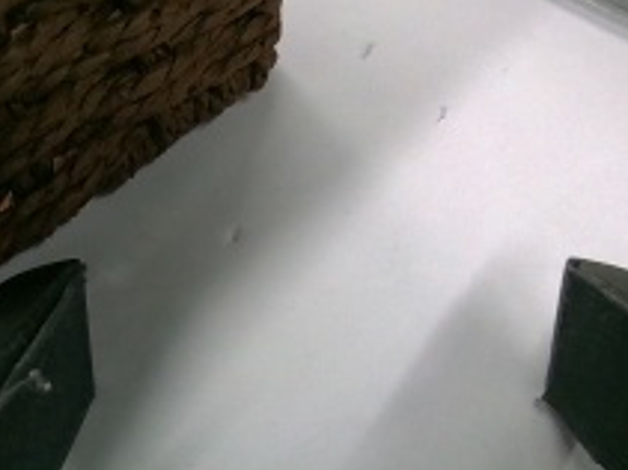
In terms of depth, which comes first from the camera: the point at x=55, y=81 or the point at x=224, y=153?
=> the point at x=55, y=81
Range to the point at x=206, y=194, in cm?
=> 11.9 centimetres
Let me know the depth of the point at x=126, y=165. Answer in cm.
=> 11.3 centimetres
